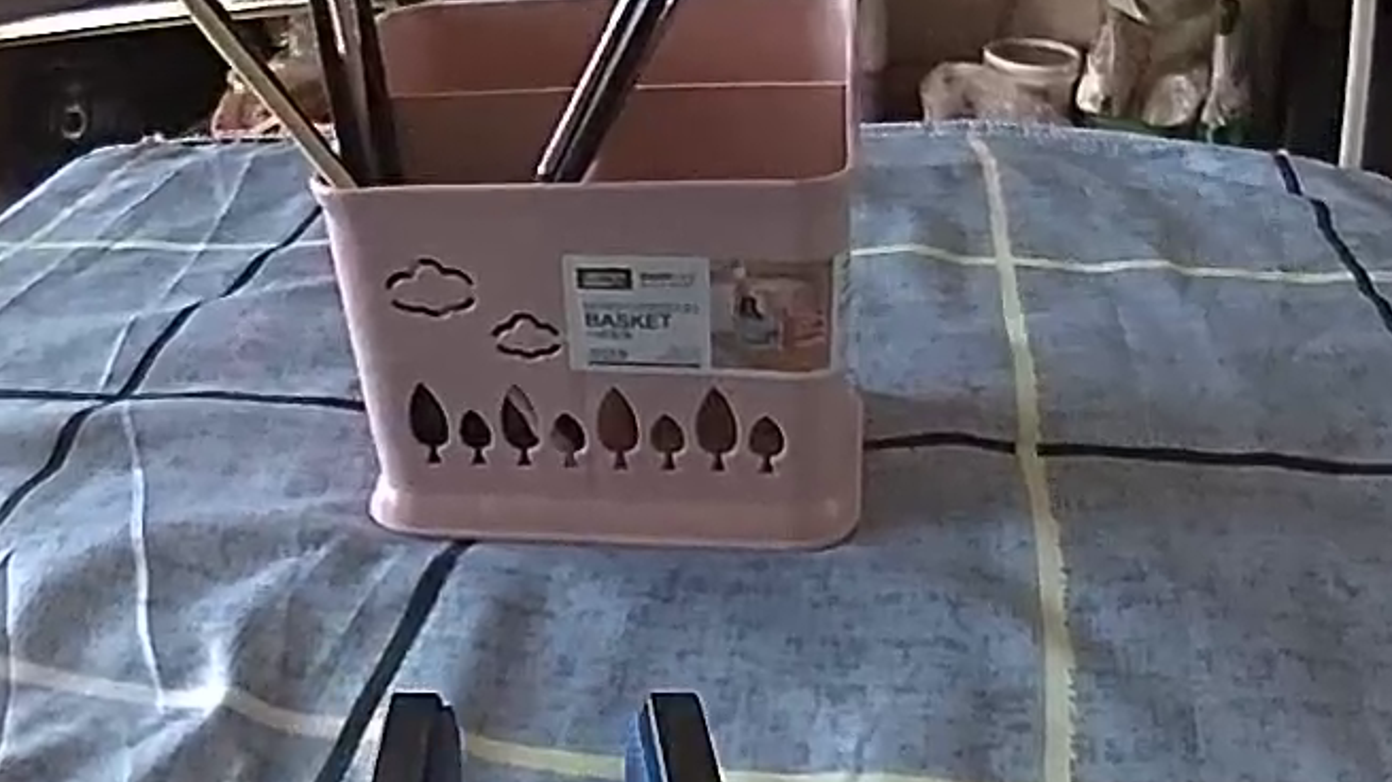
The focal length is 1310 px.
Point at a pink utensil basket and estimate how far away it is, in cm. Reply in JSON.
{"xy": [617, 358], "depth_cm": 35.5}
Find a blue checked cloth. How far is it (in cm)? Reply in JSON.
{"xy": [1254, 666], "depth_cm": 28.8}
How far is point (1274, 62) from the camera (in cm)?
145.1
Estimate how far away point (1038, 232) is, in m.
0.535
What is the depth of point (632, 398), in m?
0.362
